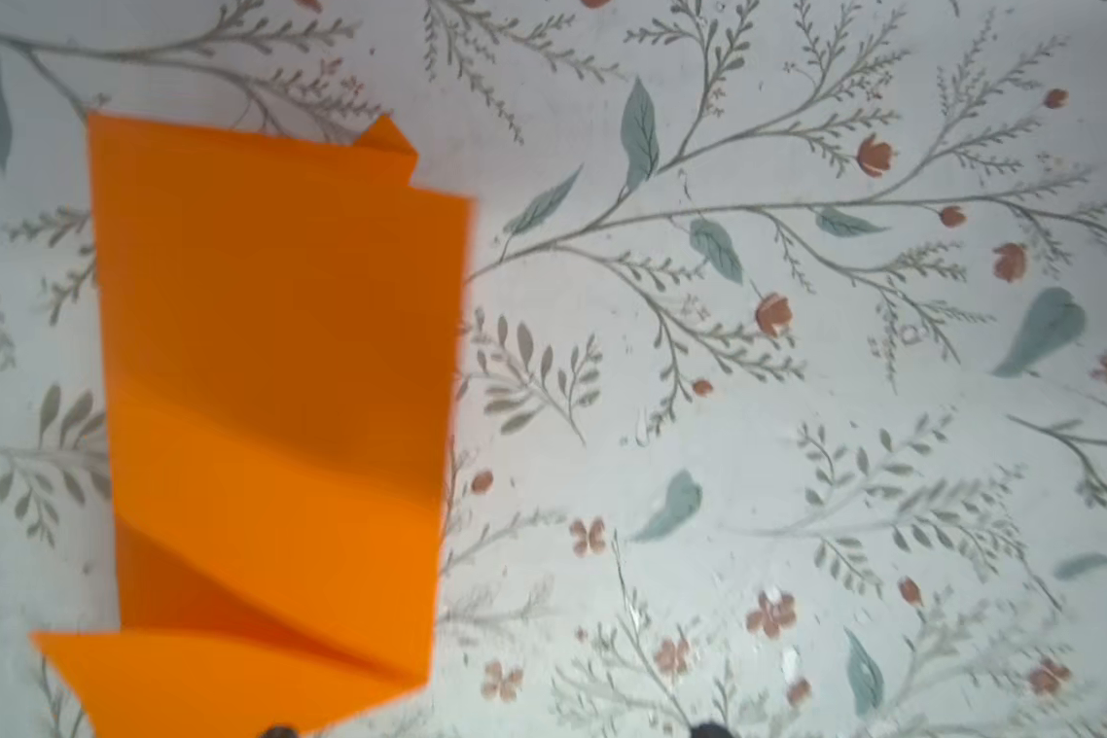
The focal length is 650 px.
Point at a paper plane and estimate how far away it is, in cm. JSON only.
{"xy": [269, 418], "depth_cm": 19.7}
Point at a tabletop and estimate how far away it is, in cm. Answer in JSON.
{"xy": [936, 418], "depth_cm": 21.3}
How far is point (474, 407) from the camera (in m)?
0.204
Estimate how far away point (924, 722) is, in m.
0.229
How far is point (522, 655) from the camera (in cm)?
21.7
